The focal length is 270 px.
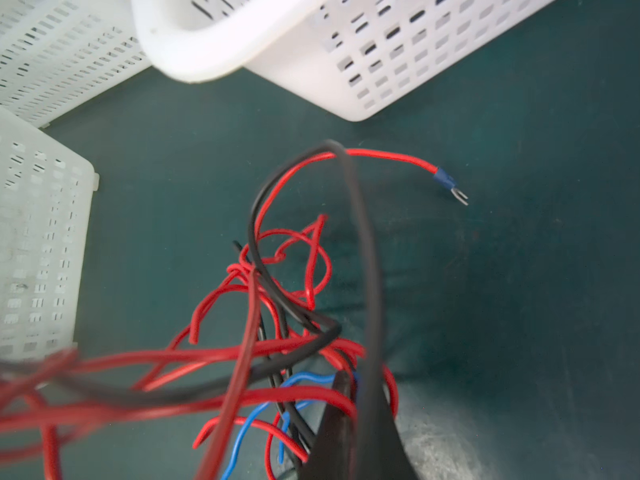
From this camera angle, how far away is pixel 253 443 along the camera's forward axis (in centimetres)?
17.5

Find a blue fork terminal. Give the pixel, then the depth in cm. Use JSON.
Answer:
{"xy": [450, 185], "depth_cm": 13.7}

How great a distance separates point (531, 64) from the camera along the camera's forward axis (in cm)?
12.5

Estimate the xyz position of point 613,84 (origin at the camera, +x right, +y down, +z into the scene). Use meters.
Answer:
(0.138, -0.069, 0.106)

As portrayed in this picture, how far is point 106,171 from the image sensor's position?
309 mm

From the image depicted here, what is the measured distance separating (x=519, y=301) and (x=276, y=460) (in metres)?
0.156

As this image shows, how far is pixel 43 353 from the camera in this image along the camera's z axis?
0.834 ft

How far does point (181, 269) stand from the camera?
231 millimetres

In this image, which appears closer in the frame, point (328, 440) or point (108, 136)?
point (328, 440)

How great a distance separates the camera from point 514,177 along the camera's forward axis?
4.81 inches

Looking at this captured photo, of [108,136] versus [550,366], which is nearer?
[550,366]

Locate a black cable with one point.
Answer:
(369,249)

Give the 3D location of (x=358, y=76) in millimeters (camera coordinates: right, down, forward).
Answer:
(19, -72, 122)

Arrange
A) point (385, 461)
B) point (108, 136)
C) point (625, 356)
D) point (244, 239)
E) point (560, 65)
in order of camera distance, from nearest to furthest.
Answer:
point (385, 461)
point (625, 356)
point (560, 65)
point (244, 239)
point (108, 136)

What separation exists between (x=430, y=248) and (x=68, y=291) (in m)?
0.313

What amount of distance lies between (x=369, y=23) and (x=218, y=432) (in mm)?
132

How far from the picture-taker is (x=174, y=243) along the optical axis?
24.1 centimetres

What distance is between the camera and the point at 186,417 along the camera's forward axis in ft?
0.670

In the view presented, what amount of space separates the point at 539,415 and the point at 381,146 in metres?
0.147
